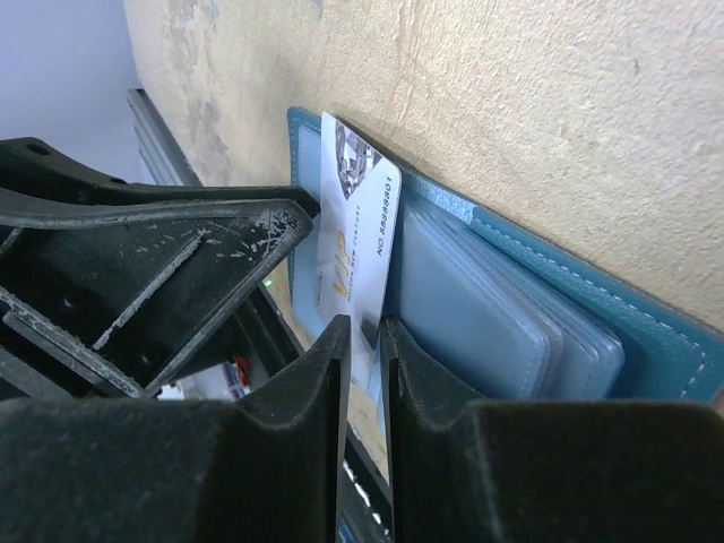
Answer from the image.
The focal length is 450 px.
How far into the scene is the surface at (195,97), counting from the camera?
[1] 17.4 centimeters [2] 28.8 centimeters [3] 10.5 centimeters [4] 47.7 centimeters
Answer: 2
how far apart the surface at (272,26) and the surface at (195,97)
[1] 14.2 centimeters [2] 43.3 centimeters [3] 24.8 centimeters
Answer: 1
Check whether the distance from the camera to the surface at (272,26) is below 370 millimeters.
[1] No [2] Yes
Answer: 2
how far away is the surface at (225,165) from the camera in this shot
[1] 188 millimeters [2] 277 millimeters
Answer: 2
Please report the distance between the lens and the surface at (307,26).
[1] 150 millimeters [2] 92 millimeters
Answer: 1
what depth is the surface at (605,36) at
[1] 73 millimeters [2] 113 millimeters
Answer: 1
